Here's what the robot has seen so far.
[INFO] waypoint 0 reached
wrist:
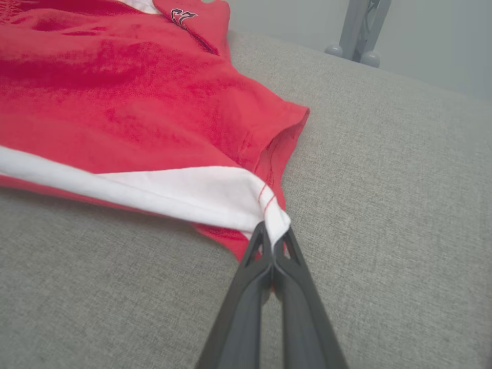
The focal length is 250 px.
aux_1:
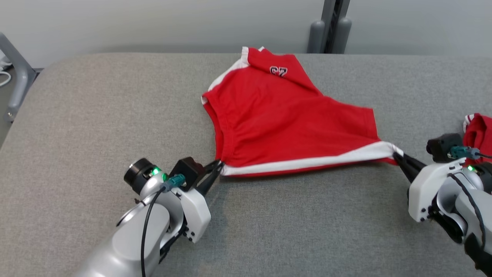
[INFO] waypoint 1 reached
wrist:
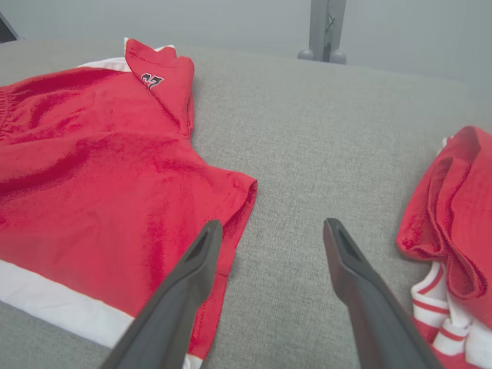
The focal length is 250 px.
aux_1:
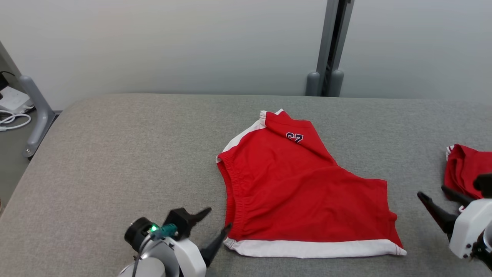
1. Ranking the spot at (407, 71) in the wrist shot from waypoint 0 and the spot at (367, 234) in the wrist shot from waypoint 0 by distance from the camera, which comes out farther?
spot at (407, 71) in the wrist shot from waypoint 0
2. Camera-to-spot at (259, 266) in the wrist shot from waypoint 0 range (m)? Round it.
0.08
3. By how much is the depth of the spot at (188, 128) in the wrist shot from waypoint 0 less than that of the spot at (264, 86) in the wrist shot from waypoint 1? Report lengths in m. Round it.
0.13
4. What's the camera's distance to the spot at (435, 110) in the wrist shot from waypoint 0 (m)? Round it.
0.22
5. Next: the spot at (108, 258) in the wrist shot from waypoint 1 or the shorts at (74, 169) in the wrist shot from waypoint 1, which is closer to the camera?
spot at (108, 258) in the wrist shot from waypoint 1
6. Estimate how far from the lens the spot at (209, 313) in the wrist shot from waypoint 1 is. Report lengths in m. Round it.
0.16
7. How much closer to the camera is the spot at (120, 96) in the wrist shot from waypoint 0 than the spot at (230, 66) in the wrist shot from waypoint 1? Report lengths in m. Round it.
0.15
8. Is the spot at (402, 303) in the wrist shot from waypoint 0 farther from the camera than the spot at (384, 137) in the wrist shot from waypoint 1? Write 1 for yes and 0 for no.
0
